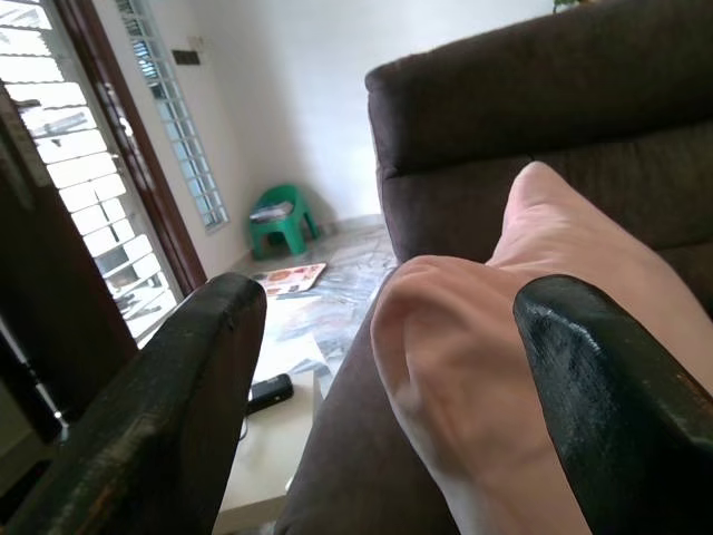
camera to the pillow at (x=474, y=351) distance pls
Answer: Its depth is about 22.8 centimeters.
camera to the spot at pixel (x=498, y=71) distance pls
Answer: Its depth is about 77.5 centimeters.
camera to the spot at pixel (x=261, y=513) distance pls
Answer: Its depth is about 71.1 centimeters.
camera to the spot at pixel (x=637, y=399) distance pls
Answer: Its depth is about 6.1 centimeters.
camera to the spot at pixel (x=594, y=297) distance pls
Answer: Its depth is about 8.2 centimeters.
camera to the spot at pixel (x=614, y=250) distance pls
Answer: Its depth is about 36.7 centimeters.
How far off is the spot at pixel (x=292, y=505) from whoever took this picture?
Answer: Depth: 39.9 centimeters.
